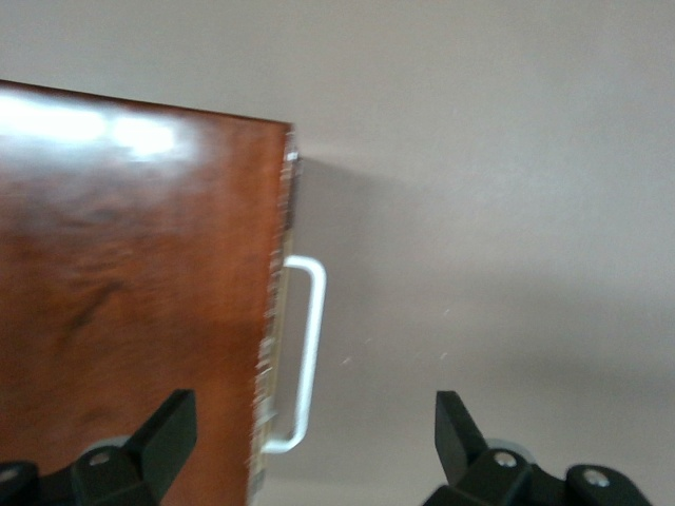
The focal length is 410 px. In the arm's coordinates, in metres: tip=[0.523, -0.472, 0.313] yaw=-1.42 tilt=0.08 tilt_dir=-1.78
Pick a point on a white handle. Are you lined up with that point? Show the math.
White handle: at (275, 445)
Going straight down, the gripper lands at: (311, 278)
Offset right in the picture ≈ -0.051 m
Offset up in the picture ≈ -0.213 m
Picture right, in the arm's axes = (cos(yaw), sin(yaw)) = (cos(-1.42), sin(-1.42)) = (0.150, -0.989)
Picture up, in the arm's axes = (-sin(yaw), cos(yaw)) = (0.989, 0.150)
Move = offset right · picture right + offset up · picture up = -0.051 · (0.150, -0.989) + (-0.213) · (0.989, 0.150) = (-0.218, 0.018) m
Target = tip + move = (0.523, -0.472) + (-0.218, 0.018) = (0.305, -0.454) m
Distance to move = √((-0.218)² + 0.018²) = 0.219 m
Lined up (within 0.02 m)? 0.219 ≥ 0.02, so no
